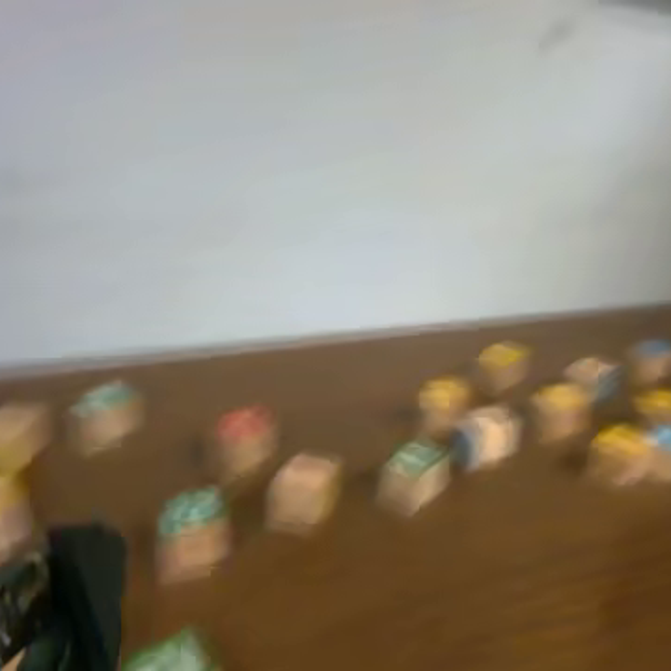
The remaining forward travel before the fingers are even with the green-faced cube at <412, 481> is 10 inches.
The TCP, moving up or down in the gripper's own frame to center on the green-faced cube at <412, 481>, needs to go 8 inches down.
